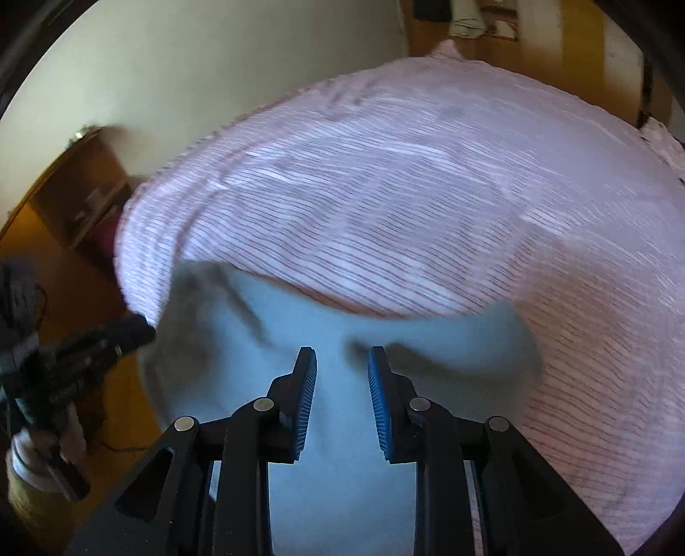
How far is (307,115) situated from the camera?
0.412 m

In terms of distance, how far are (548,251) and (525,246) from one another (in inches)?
0.87

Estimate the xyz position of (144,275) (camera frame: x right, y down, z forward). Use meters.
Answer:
(-0.255, -0.011, 0.271)

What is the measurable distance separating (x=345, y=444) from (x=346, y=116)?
0.439m

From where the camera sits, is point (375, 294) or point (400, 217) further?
point (400, 217)

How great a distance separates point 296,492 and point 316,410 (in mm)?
54

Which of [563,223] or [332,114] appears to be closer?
[563,223]

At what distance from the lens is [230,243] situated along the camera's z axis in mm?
235

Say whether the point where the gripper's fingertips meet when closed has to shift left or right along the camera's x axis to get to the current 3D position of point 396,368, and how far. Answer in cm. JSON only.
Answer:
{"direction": "right", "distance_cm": 3.0}

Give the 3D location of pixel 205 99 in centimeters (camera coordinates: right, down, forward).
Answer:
(-78.8, -107.2, 109.0)

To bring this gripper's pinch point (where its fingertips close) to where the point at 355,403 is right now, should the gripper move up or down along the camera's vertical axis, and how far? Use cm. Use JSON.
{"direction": "down", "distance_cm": 3.0}

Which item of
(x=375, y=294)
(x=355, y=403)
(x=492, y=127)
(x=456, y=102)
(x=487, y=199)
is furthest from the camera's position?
(x=456, y=102)

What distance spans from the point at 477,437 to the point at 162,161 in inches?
65.37

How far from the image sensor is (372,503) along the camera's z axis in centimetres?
10.0

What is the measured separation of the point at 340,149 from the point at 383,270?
8.34 inches

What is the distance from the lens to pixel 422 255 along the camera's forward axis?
0.598 feet

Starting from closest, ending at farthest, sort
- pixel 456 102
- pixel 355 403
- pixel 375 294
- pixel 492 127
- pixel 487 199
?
pixel 355 403 < pixel 375 294 < pixel 487 199 < pixel 492 127 < pixel 456 102

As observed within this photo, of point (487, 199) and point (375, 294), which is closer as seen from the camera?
point (375, 294)

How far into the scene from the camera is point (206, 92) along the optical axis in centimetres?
107.1

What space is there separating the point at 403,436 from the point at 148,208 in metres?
0.477

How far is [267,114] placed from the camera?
0.482m

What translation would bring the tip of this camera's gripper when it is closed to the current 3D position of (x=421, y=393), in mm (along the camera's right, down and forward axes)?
(43, 23, 1)

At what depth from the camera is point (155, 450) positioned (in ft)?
0.162

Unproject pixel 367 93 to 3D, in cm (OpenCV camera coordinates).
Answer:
(5.7, -41.1, 45.6)

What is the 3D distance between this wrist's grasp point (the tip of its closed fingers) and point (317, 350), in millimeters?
32

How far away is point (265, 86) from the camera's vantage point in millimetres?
1312

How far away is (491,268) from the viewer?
16.6 centimetres
